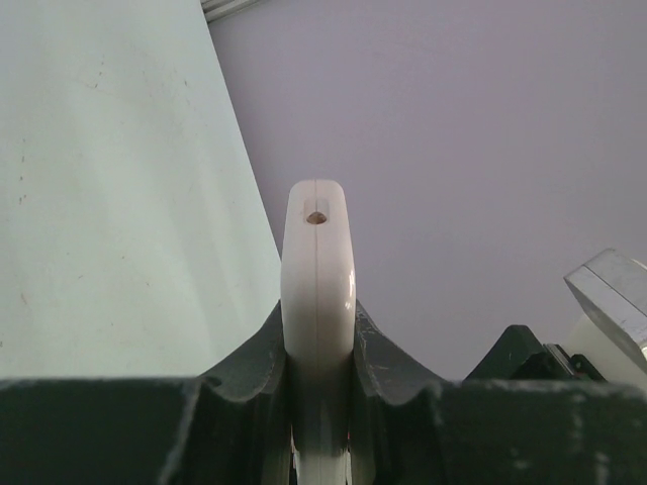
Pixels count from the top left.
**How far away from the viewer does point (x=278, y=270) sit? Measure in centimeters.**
Looks like 68.8 cm.

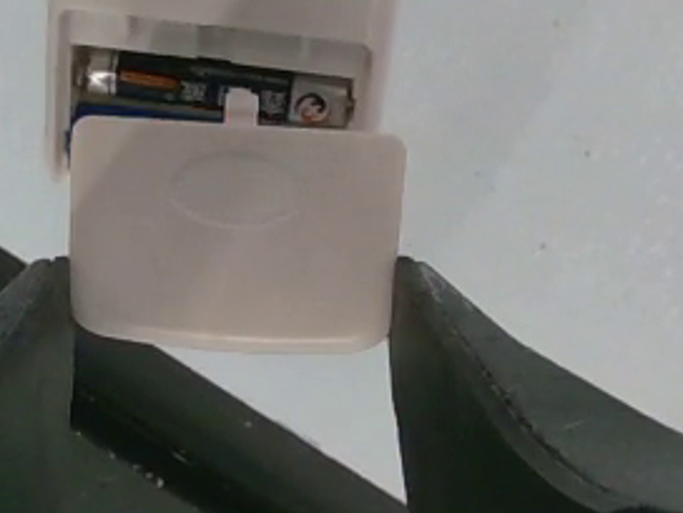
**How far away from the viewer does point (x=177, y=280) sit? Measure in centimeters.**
Looks like 14.1 cm.

